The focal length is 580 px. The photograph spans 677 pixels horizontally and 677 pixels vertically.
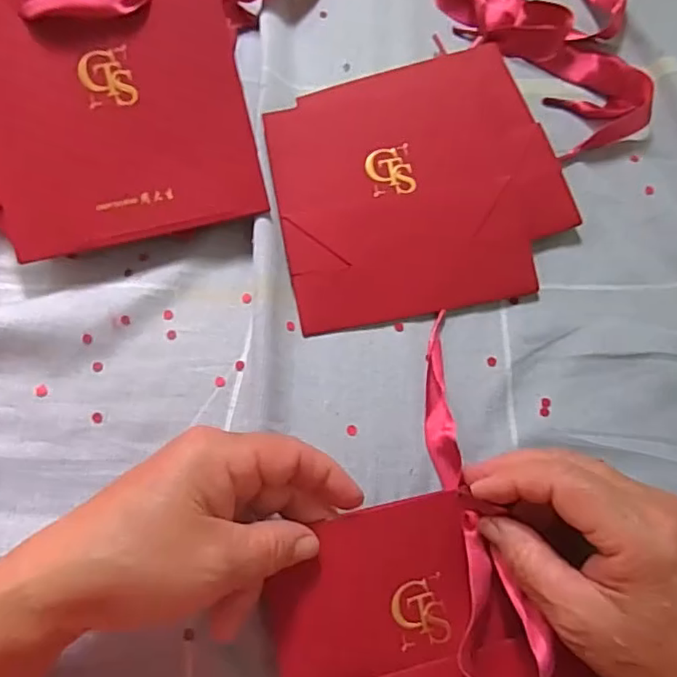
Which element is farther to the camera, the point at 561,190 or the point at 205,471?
the point at 561,190

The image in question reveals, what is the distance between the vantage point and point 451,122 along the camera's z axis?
1.140 feet

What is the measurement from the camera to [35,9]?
0.299m

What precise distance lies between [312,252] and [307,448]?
119 millimetres

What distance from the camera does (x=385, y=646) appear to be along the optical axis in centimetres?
27.0

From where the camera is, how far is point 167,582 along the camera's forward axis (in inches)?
8.29

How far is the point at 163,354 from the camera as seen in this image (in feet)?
1.041

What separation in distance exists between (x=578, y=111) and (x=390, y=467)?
267 mm

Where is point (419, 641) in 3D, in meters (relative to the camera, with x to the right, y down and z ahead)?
(0.038, 0.142, 0.273)

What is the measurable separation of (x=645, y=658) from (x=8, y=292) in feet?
1.154

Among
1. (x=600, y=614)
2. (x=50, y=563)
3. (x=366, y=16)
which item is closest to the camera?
(x=50, y=563)

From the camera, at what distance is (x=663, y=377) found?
1.064ft

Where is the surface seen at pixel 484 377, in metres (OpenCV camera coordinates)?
(0.082, 0.022, 0.319)

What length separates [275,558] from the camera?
0.241 m

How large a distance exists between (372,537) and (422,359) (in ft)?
0.319

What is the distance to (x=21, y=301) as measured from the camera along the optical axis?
32.4cm

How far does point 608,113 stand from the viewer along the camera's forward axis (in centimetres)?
37.1

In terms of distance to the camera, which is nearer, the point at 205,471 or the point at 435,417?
the point at 205,471

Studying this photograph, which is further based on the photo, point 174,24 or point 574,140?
point 574,140

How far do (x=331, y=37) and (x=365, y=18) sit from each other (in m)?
0.030

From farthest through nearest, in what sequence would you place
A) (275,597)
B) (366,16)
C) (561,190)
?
(366,16) > (561,190) > (275,597)

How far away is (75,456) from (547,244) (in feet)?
0.953

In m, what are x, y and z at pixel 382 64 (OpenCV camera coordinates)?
(0.031, -0.189, 0.391)
